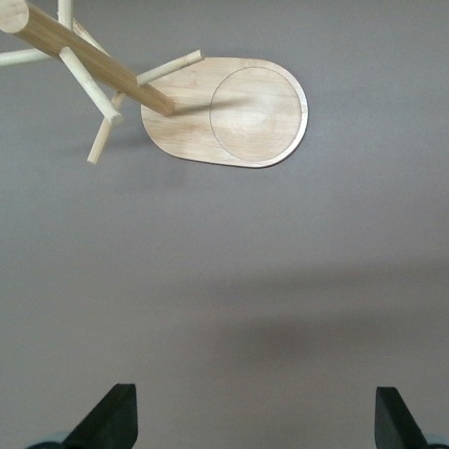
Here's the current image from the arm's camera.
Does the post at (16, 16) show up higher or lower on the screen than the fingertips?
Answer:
higher
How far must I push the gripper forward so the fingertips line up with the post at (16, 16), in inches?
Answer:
3.9 in
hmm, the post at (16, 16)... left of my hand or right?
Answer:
left
